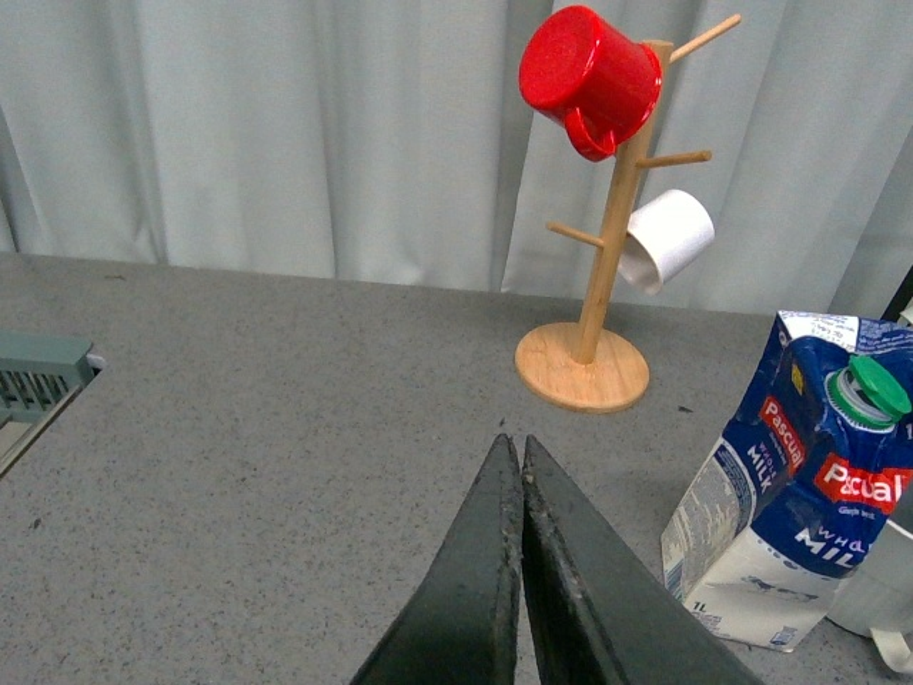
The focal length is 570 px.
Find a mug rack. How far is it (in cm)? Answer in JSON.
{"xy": [578, 364], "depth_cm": 55.1}
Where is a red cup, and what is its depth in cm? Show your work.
Pixel: (594, 79)
Edges: (539, 28), (640, 126)
Span in the image = sqrt((640 - 539)**2 + (126 - 28)**2) = 141 px
Physical span ~ 9.3 cm
Depth = focal length * physical span / span in the image = 570 * 9.3 / 141 = 37.6 cm
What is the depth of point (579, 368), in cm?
54.5
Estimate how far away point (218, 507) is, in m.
0.405
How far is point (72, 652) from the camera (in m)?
0.319
